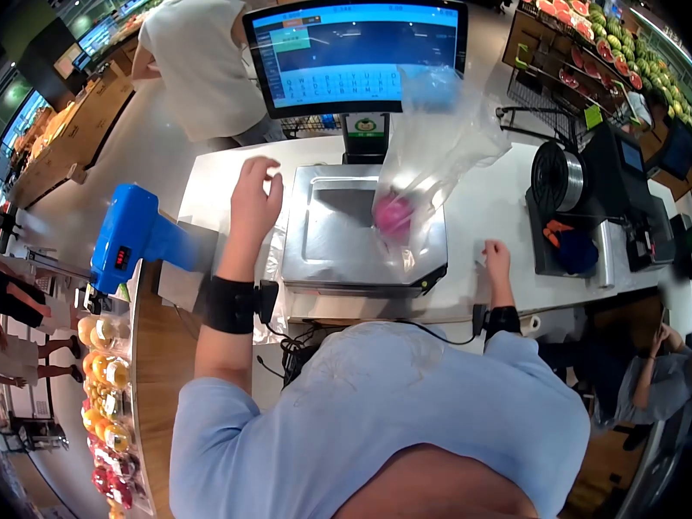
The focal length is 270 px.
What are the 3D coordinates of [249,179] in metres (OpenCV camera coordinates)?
(-0.139, -0.115, 0.355)

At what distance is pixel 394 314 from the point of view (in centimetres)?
66.5

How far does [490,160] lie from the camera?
0.32 meters

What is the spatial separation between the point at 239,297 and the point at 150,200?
1.156ft

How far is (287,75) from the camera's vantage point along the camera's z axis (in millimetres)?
397

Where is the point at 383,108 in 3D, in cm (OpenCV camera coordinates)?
(8.5, -32.7, 50.9)

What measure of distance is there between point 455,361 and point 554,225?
602mm

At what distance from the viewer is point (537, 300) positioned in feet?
2.12

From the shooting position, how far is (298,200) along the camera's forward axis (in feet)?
2.07

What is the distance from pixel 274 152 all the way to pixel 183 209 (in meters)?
0.39

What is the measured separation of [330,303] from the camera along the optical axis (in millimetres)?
678

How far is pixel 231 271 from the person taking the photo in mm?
357

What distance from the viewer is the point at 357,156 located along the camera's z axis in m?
0.75

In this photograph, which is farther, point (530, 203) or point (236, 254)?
point (530, 203)

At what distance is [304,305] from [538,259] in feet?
2.25

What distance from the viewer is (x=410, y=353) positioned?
328 millimetres

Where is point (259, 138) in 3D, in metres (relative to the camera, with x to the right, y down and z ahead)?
(-0.396, -0.559, 1.091)

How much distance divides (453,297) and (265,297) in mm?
480

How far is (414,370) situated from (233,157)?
922 millimetres
